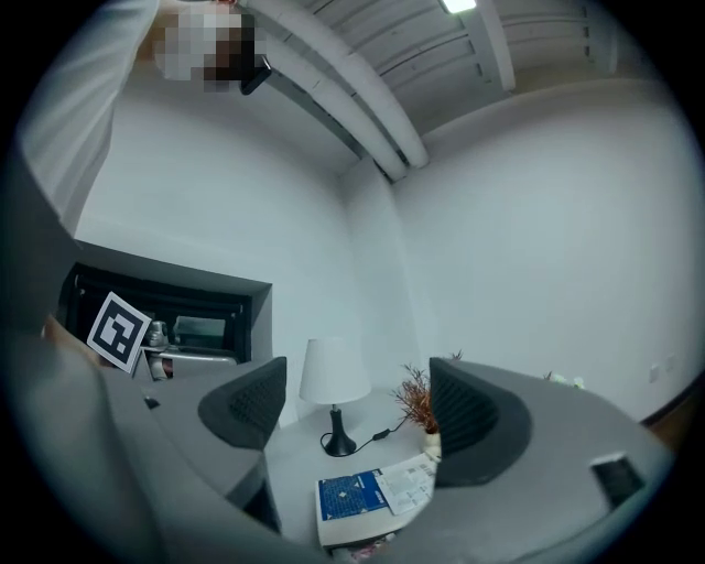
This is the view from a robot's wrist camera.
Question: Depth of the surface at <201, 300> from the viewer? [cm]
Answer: roughly 61.7 cm

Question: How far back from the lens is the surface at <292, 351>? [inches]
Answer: roughly 25.8 in

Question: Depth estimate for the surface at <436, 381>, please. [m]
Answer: roughly 0.074 m

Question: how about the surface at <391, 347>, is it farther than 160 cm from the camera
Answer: no

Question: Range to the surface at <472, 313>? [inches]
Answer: roughly 33.8 in

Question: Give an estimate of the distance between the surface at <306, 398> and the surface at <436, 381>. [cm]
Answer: roughly 42.2 cm

